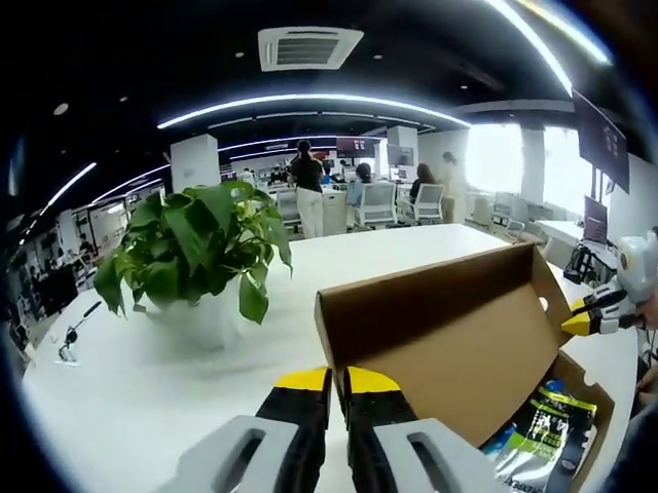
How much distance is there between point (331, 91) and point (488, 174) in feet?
12.007

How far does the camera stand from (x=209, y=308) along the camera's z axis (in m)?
0.296

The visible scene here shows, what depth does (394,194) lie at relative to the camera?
2516 mm

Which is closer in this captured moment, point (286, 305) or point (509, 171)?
point (286, 305)

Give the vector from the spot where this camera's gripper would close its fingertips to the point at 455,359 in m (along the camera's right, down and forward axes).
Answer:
(0.099, 0.026, 0.024)

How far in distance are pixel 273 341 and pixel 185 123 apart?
5198 millimetres

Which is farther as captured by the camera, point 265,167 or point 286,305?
point 265,167

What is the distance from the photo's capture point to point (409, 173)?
3.384 metres

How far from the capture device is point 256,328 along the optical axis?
40.3 cm

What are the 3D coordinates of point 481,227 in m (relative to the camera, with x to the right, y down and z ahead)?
(2.894, -0.803, 3.661)

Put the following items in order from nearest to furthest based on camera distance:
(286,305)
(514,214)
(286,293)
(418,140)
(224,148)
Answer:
1. (286,305)
2. (286,293)
3. (514,214)
4. (224,148)
5. (418,140)

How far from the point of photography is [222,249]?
27.5 cm

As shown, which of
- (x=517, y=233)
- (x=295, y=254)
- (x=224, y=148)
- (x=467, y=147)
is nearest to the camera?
(x=295, y=254)

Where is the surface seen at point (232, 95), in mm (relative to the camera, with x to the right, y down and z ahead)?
(-1731, -2810, 2371)

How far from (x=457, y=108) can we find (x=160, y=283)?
535.5 centimetres

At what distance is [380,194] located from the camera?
2.505 meters

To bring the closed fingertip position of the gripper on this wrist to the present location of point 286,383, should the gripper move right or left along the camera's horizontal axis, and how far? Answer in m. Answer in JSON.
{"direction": "left", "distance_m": 0.020}

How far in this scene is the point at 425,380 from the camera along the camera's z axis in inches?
5.39

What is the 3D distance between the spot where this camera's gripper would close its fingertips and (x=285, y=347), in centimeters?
26.4

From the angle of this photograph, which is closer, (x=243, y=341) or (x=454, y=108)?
(x=243, y=341)

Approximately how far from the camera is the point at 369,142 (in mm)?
2825

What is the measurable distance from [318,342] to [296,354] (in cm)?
4.6

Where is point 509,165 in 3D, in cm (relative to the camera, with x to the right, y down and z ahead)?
(355.7, -211.4, 310.0)

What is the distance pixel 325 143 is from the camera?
538.7 cm

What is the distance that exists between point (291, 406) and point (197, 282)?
0.250 meters

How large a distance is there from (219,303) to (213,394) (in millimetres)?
149

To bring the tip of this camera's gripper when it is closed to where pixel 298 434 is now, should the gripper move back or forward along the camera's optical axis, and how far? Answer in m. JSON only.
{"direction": "back", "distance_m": 0.073}
